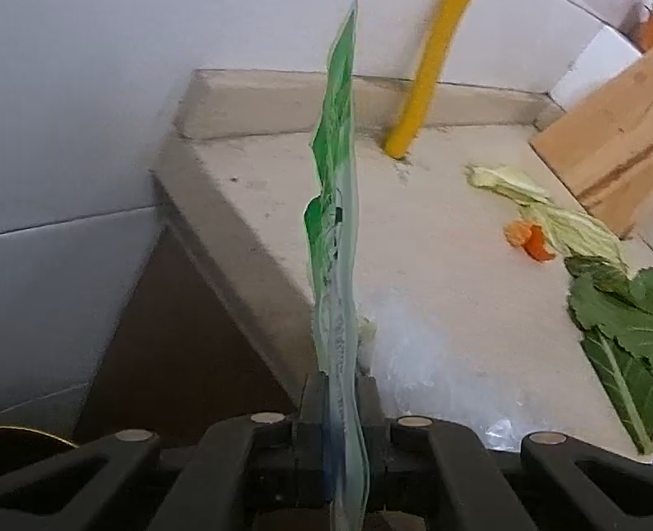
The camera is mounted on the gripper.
the spot at pixel <50, 361> distance from viewpoint: 0.47 metres
the spot at pixel <137, 166> depth: 0.36 metres
extra camera distance the spot at pixel <591, 125> compared to the spot at pixel <191, 183>: 0.27 metres
the spot at pixel <310, 343> range from camera: 0.32 metres
measured depth of the spot at pixel <189, 175>: 0.35 metres
the spot at pixel <644, 378> distance from lens: 0.39 metres
the spot at pixel <310, 343> to the spot at pixel <137, 166> dist: 0.15 metres
line length the spot at pixel <189, 175> to the spot at pixel <50, 361>: 0.23 metres
